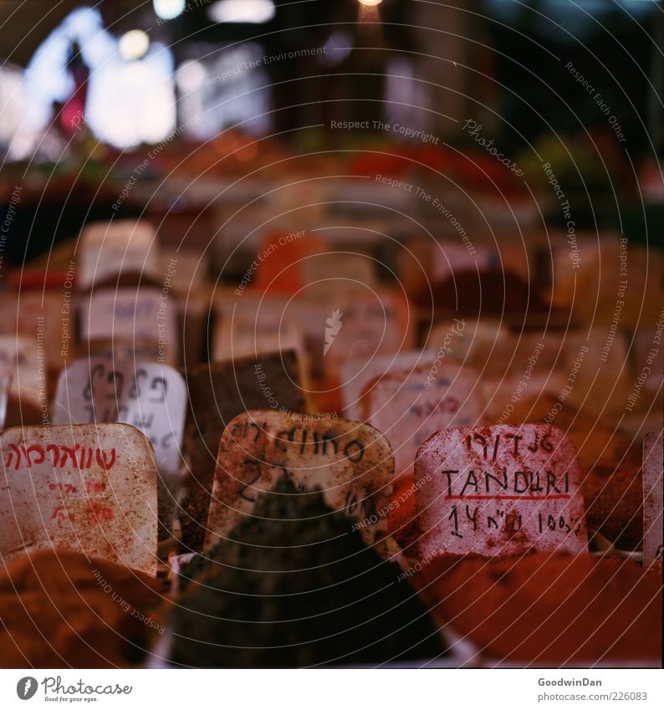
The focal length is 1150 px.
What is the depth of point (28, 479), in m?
0.886
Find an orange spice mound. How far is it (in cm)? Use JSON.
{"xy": [549, 607], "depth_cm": 83.8}
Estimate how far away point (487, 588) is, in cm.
84.8
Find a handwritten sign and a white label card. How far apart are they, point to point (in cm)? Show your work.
Handwritten sign: pixel (305, 463), depth ≈ 88.7 cm
White label card: pixel (498, 492), depth ≈ 88.9 cm
Difference across the image ≈ 15.2 cm
Depth difference = 88.9 − 88.7 = 0.2 cm
Straight-line distance = √(difference across the image² + depth difference²) = √(15.2² + 0.2²) = 15.2 cm
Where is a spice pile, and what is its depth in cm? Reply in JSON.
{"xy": [297, 595], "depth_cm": 81.5}
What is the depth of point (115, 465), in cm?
88.7
